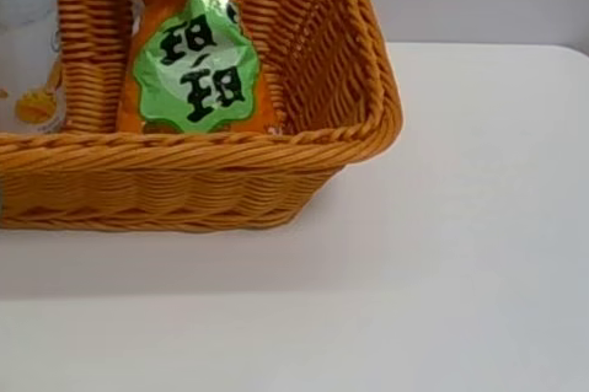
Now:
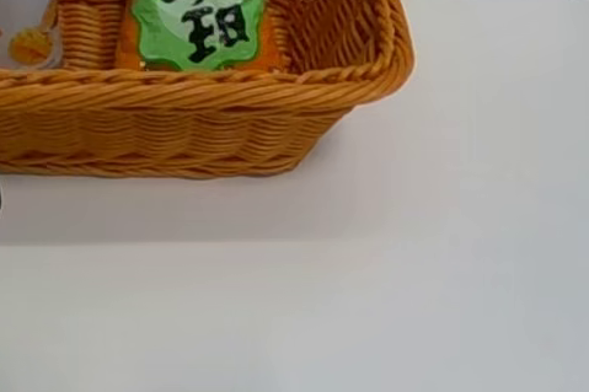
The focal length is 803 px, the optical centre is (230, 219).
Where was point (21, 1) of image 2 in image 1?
[27, 66]
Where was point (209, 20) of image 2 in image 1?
[207, 81]
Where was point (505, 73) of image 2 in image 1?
[495, 124]
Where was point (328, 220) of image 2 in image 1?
[324, 271]
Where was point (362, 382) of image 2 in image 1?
out of view
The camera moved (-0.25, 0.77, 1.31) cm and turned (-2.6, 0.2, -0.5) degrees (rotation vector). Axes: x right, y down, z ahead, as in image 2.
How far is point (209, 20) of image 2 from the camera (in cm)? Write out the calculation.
Same point in image 1: (207, 81)
Lens distortion: small
With the camera's turn undone = (207, 81) rotated by (2.6, -0.2, 0.5) degrees = (205, 43)
Parallax in y = 43 − 20 = 23 px
Pixels from centre = 43 − 219 = -176 px
Depth = (focal length × move down − pixels from centre × move ahead) / parallax = (803 × 0.77 − (-176) × 1.31) / 23 = (618.31 − (-230.56)) / 23 = 848.87 / 23 = 36.9 cm
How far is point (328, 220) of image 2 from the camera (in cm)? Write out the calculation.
Same point in image 1: (324, 271)
Lens distortion: small
With the camera's turn undone = (324, 271) rotated by (2.6, -0.2, 0.5) degrees = (321, 235)
Parallax in y = 235 − 220 = 15 px
Pixels from centre = 235 − 219 = 16 px
Depth = (focal length × move down − pixels from centre × move ahead) / parallax = (803 × 0.77 − 16 × 1.31) / 15 = (618.31 − 20.96) / 15 = 597.35 / 15 = 39.8 cm
